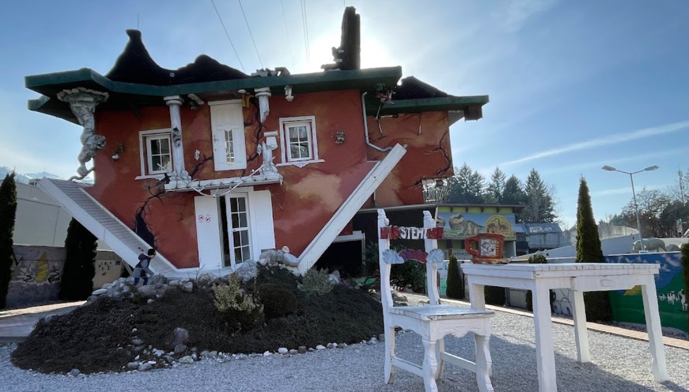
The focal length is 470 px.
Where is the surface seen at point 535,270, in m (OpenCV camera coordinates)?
(1.71, 0.66, 4.23)

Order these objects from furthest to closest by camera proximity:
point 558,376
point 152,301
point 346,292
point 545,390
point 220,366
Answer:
1. point 346,292
2. point 152,301
3. point 220,366
4. point 558,376
5. point 545,390

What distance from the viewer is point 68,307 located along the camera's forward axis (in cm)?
1322

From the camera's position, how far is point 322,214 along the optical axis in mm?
11750

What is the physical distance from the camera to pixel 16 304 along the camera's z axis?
15562 millimetres

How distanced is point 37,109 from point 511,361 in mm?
12154

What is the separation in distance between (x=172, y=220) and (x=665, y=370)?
33.7 feet

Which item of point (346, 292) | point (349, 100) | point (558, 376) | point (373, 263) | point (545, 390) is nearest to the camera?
point (545, 390)

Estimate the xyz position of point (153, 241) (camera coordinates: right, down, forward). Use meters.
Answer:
(-4.71, 1.13, 11.71)

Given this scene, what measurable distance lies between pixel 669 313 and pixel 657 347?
19.1ft

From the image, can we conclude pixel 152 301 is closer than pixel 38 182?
Yes

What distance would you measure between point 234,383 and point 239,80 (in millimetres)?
7650

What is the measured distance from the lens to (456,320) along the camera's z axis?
13.7ft

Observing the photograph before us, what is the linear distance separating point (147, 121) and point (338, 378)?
9142mm

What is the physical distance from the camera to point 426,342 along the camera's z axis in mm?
4125

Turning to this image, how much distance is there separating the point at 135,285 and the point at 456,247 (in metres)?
35.4

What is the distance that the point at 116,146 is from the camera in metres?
12.0

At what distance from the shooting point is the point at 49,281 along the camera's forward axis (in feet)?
55.6

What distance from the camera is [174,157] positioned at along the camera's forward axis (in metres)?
11.5

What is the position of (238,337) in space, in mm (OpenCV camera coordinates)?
(-1681, 2241, 7500)

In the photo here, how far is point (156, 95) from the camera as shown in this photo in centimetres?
1123

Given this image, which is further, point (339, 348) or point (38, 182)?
point (38, 182)
